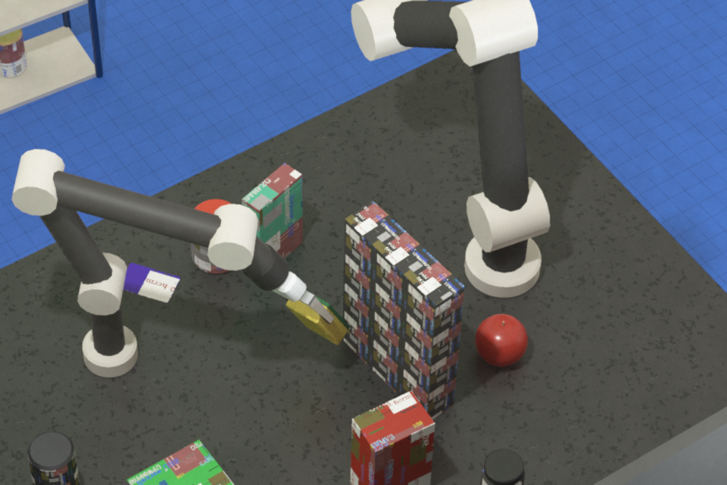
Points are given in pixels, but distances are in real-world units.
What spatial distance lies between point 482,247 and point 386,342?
0.237 meters

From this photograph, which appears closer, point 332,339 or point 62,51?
point 332,339

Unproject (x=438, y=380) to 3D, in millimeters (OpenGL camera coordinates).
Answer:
(110, -202, -3271)

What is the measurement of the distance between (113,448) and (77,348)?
19.4cm

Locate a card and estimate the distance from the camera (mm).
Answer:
(150, 283), 3497 mm

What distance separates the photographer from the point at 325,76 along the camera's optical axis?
4914 mm

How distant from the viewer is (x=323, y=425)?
10.947ft

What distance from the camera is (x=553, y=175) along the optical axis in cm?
365.3

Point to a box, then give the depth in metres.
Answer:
[393, 444], 3.118 metres

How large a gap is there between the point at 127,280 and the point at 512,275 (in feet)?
1.979

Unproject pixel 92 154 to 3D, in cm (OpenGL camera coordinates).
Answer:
(-57.8, 18.9, -476.0)

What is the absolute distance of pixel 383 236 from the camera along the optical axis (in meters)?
3.186

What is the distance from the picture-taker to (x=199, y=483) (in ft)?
10.639

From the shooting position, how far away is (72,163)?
186.73 inches

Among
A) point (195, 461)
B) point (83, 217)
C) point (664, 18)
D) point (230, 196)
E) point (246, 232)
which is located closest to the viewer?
point (246, 232)

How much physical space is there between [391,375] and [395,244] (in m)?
0.266

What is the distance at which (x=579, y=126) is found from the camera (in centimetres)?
483.7

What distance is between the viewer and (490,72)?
3235 mm

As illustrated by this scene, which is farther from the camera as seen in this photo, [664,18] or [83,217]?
[664,18]
